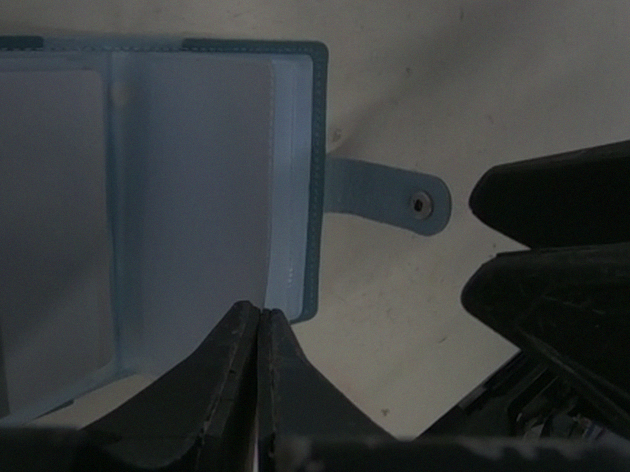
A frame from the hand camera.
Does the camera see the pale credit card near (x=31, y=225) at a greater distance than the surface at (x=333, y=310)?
no

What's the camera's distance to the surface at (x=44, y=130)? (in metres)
The surface at (x=44, y=130) appears at a camera distance of 0.159 meters.

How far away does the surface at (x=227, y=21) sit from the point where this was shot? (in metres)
The camera is separated from the surface at (x=227, y=21) by 0.194 meters.

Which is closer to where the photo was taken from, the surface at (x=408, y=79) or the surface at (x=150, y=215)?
Checking the surface at (x=408, y=79) against the surface at (x=150, y=215), the one with less depth is the surface at (x=150, y=215).

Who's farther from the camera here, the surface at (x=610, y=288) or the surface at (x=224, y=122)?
Comparing how far the surface at (x=610, y=288) and the surface at (x=224, y=122) are from the camera, the farther is the surface at (x=224, y=122).

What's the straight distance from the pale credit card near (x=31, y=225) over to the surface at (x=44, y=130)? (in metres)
The distance separating the pale credit card near (x=31, y=225) and the surface at (x=44, y=130) is roughly 0.025 meters.

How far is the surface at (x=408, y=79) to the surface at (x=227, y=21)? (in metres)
Going straight from the surface at (x=408, y=79) to the surface at (x=227, y=21) covers 0.092 meters.

